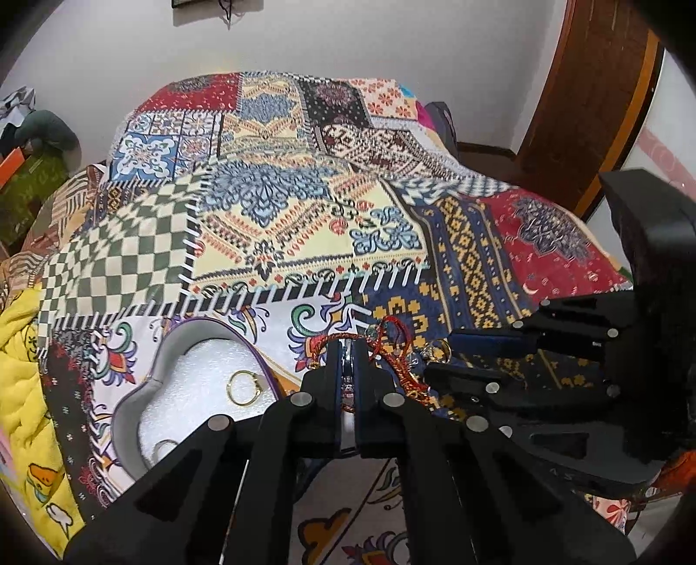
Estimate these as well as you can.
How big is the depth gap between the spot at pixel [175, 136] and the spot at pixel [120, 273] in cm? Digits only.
22.5
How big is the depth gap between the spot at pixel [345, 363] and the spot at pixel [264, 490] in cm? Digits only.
6.7
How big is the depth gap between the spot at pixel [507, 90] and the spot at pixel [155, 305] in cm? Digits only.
111.9
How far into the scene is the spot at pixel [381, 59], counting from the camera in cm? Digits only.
103.2
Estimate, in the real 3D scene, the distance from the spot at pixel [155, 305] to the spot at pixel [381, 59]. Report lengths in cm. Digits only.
149.5
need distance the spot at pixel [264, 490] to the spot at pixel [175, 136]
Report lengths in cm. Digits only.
55.5
